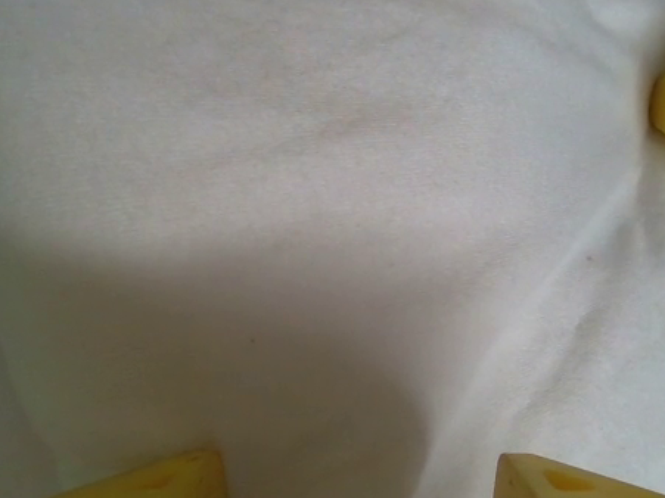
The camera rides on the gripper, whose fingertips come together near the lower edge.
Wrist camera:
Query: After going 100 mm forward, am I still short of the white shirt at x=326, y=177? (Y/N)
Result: N
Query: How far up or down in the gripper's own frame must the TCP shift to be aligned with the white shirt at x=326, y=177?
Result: up: 34 mm
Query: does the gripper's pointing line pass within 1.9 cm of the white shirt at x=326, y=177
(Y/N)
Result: N
